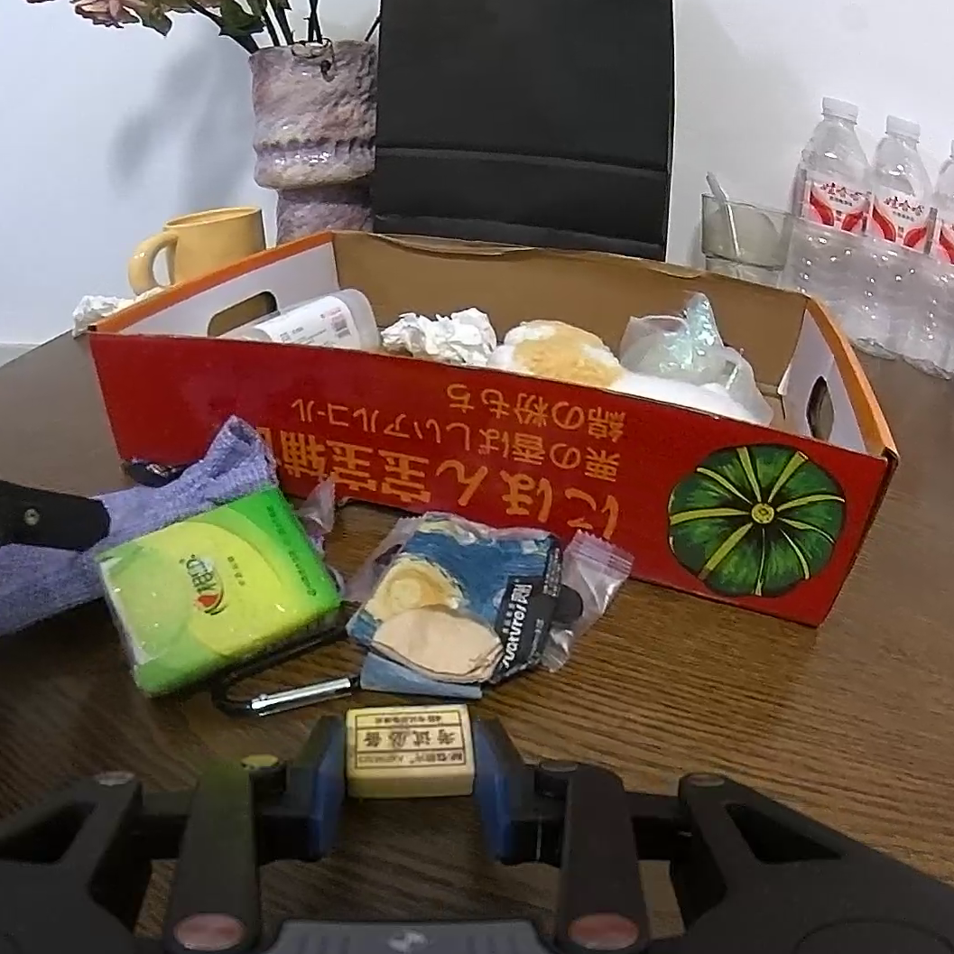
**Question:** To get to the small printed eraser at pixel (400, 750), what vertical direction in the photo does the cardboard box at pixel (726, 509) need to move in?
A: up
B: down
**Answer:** B

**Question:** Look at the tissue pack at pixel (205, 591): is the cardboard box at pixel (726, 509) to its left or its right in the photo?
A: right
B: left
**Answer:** A

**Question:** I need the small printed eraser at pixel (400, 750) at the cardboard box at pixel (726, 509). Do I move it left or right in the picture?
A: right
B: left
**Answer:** A

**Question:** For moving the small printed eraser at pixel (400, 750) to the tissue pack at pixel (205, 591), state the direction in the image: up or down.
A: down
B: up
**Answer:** B

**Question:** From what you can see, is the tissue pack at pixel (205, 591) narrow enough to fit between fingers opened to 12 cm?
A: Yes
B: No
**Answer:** A

